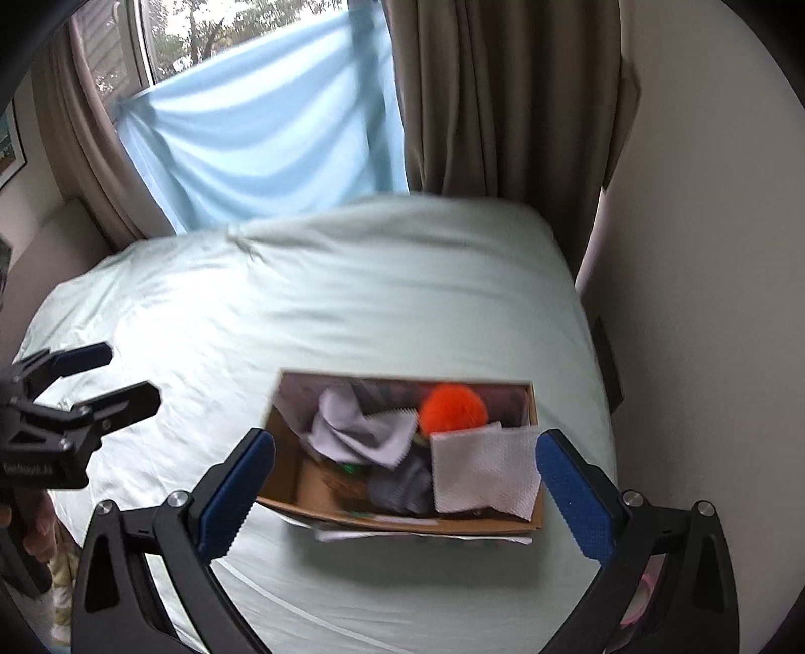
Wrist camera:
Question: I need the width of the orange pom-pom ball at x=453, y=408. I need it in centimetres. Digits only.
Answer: 6.9

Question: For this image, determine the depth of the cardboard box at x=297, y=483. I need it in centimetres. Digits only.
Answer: 36.8

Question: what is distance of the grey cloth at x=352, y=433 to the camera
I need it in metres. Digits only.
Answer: 0.327

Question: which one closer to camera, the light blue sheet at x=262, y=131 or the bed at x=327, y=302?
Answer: bed

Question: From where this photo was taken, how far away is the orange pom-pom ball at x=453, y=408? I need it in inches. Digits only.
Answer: 11.9

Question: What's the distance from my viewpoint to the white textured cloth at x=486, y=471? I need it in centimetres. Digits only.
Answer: 28.1

